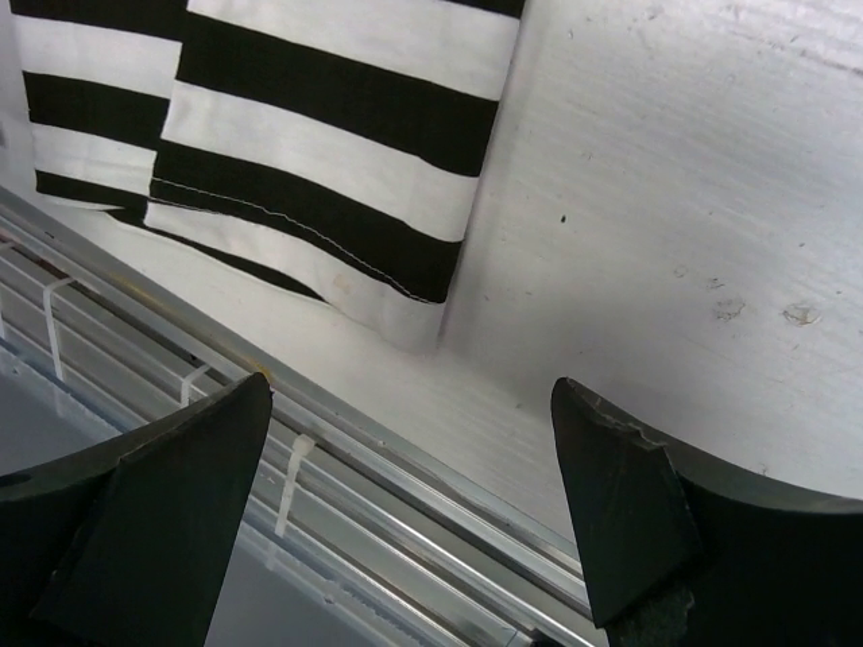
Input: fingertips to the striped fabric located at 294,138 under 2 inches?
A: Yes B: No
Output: B: No
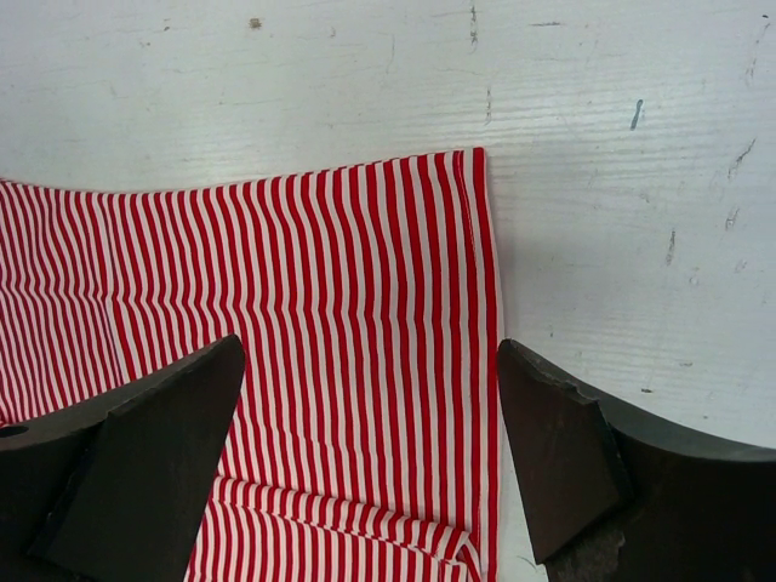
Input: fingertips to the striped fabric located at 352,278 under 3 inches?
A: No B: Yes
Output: A: No
